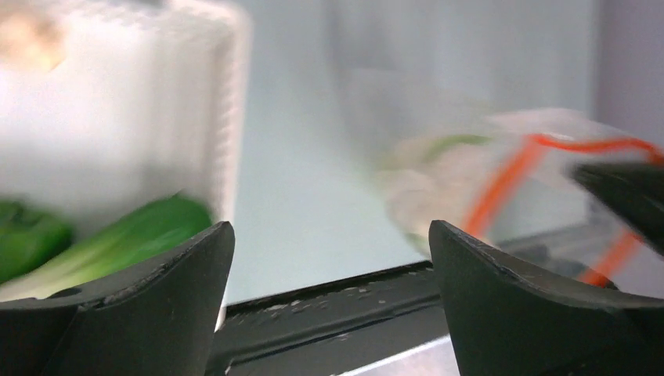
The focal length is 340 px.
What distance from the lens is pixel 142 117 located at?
0.338 m

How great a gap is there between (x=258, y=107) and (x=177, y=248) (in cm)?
30.0

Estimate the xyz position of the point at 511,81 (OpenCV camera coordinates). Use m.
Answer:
(0.289, -0.174, 0.545)

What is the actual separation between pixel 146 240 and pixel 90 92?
156 mm

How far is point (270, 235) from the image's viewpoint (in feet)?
1.330

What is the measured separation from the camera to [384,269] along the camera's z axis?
47.9 cm

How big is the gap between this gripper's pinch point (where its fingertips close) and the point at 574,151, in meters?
0.239

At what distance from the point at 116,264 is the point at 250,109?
20.4 centimetres

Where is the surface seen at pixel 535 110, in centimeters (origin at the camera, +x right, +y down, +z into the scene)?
(34.6, -13.3, 57.4)

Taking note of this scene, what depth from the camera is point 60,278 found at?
0.808 feet

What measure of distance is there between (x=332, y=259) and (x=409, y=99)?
0.799 ft

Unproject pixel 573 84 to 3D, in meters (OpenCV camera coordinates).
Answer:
(0.437, -0.190, 0.609)

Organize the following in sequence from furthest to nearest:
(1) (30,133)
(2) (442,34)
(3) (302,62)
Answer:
(2) (442,34)
(3) (302,62)
(1) (30,133)

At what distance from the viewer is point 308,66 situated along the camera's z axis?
405 mm

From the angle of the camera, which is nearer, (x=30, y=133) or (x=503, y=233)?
(x=30, y=133)

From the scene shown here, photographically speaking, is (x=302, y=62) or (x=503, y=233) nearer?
(x=302, y=62)

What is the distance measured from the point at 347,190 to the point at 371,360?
0.247 meters

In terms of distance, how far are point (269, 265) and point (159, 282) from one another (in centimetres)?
33.2

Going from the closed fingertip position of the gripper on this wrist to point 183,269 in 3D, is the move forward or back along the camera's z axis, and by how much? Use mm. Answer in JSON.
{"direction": "back", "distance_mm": 50}

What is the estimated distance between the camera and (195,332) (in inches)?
4.26

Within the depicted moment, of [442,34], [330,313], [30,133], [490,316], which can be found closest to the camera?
[490,316]

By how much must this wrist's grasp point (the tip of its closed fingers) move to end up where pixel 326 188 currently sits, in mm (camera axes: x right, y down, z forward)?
(-9, -19, 280)

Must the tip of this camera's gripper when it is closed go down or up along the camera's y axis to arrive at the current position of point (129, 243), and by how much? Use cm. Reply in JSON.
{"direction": "down", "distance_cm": 2.7}

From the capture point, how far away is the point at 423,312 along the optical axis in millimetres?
508

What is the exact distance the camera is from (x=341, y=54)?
1.378 feet

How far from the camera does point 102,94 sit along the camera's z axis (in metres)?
0.322

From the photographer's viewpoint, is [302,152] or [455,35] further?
[455,35]
